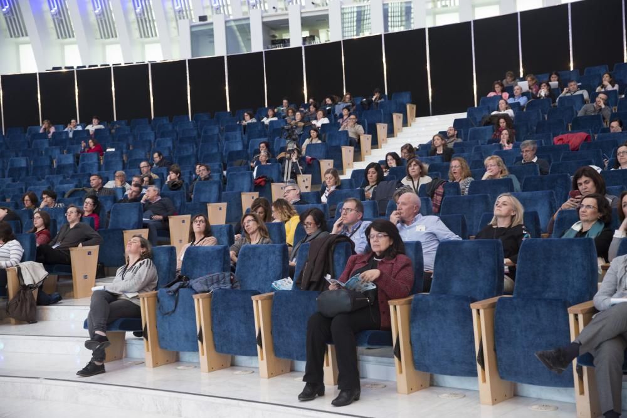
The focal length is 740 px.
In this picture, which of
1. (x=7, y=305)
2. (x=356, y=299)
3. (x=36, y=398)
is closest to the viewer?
(x=356, y=299)

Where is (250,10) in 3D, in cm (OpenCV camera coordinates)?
(-119, -375, 1402)

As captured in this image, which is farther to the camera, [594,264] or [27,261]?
[27,261]

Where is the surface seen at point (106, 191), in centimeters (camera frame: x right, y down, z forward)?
(-212, -18, 761)

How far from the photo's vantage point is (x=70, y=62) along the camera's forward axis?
15.4m

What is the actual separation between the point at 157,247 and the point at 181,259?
191 mm

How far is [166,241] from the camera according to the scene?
666 centimetres

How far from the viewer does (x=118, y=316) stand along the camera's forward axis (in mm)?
4266

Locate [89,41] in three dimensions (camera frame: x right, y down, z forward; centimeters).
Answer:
(-452, -338, 1498)

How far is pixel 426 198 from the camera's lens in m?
5.16

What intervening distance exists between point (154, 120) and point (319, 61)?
3.07 m

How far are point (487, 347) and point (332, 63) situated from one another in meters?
10.4

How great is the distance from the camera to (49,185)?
344 inches

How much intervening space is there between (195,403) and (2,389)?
148 cm

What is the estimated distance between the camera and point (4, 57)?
1519 centimetres

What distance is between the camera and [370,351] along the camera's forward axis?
373 cm

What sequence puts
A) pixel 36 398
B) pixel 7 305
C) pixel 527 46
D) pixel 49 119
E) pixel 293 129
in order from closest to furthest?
1. pixel 36 398
2. pixel 7 305
3. pixel 293 129
4. pixel 527 46
5. pixel 49 119

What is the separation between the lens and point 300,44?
44.8 ft

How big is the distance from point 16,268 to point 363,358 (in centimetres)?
290

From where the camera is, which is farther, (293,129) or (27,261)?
(293,129)

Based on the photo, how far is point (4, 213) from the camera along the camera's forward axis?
21.4 ft

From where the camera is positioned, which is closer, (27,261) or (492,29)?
(27,261)

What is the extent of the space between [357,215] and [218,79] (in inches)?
396
